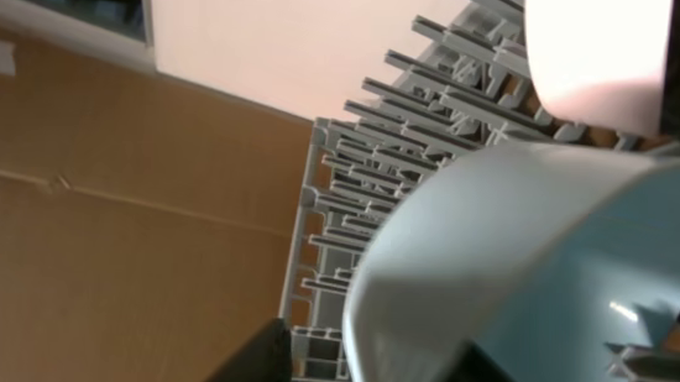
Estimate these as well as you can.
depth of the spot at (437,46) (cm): 44.0
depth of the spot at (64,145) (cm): 60.2
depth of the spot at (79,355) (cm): 55.0
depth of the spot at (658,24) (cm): 12.1
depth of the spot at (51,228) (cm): 57.2
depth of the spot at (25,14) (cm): 62.4
